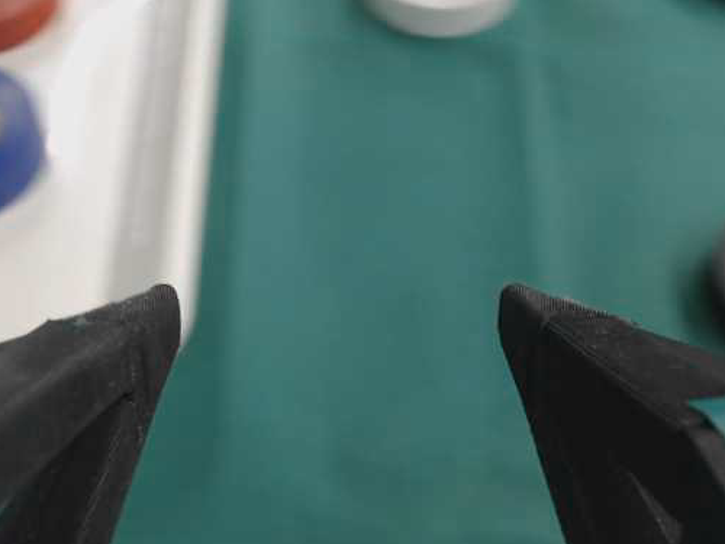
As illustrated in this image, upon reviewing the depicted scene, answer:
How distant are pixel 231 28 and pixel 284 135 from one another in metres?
0.074

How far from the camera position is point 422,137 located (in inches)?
16.73

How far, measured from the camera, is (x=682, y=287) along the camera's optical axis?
38.9cm

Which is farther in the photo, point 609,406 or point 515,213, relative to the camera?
point 515,213

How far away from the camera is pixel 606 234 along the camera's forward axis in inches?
15.79

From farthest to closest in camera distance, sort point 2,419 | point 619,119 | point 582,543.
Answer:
point 619,119 → point 582,543 → point 2,419

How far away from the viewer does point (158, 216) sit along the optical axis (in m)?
0.390

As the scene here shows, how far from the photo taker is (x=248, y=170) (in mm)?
412

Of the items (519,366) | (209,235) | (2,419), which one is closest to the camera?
(2,419)

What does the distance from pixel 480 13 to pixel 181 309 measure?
8.66 inches

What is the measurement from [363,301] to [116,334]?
24.9cm

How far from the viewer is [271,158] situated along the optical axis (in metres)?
0.416

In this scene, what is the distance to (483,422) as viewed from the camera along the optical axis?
354mm

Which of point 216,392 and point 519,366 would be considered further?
point 216,392

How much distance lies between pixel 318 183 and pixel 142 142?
0.083 metres

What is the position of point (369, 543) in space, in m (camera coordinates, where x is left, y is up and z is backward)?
(-0.002, -0.096, -0.328)

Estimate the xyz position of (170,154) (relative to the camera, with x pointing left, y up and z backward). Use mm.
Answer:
(80, 49, -383)

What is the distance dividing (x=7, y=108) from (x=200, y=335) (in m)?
0.136

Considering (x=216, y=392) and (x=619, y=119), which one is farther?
(x=619, y=119)

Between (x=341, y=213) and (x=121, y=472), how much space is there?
270 millimetres

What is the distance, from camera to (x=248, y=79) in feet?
1.443

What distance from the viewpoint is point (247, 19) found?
460 mm

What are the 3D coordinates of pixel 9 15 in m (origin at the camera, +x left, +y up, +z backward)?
(0.166, 0.121, -0.426)
